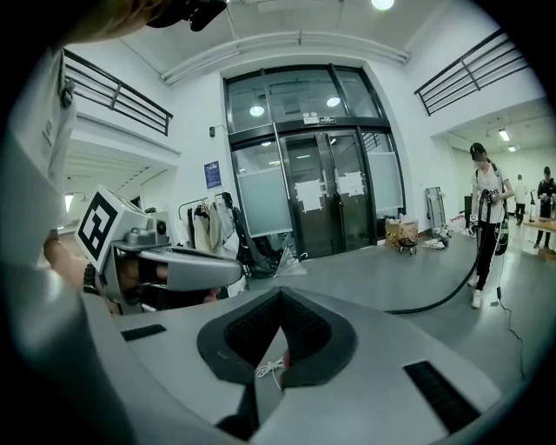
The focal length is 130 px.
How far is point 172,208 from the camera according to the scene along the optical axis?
7.203 feet

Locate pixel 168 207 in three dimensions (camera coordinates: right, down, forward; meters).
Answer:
(-2.289, -0.315, 2.197)

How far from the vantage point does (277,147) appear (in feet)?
7.60

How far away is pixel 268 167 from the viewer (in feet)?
7.87

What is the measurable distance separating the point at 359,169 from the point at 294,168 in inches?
52.45

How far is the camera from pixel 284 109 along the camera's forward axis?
224.4 cm

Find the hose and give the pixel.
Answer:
(443, 301)

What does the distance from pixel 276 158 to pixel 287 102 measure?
1.38m

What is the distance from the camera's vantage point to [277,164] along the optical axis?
2.38m

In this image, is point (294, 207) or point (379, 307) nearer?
point (379, 307)

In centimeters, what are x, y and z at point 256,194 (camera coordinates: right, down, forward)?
(-45.0, -54.6, 246.5)

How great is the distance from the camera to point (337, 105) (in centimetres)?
219.8

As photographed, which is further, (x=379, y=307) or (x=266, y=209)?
(x=266, y=209)

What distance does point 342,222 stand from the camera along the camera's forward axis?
2444mm

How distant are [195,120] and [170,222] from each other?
85.03 inches

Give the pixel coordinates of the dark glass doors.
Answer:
(334,203)

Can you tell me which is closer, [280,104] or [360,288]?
[360,288]

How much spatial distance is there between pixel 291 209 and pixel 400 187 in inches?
102.13

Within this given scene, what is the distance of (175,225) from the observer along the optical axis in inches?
76.05
